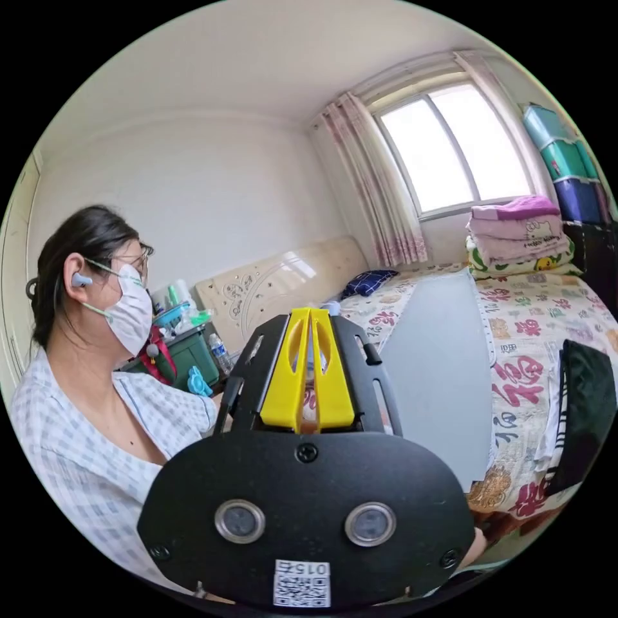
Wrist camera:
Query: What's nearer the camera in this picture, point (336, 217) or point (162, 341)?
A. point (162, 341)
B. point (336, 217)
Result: A.
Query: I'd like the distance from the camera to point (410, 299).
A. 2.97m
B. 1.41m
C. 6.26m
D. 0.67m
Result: B.
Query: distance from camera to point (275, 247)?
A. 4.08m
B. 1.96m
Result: B.
